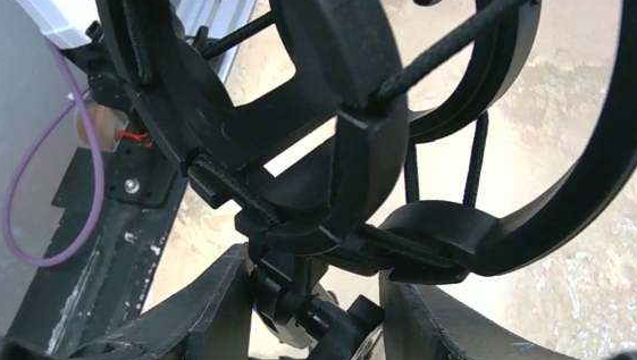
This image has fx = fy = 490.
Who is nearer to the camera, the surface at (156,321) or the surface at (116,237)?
The surface at (156,321)
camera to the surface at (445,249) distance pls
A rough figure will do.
105 mm
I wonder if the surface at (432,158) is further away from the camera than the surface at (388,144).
Yes
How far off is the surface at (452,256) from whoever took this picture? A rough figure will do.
105 mm
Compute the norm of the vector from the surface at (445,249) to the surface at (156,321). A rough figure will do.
61 mm
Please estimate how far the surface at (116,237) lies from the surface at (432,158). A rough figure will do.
301 mm
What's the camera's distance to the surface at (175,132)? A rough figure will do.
118 mm
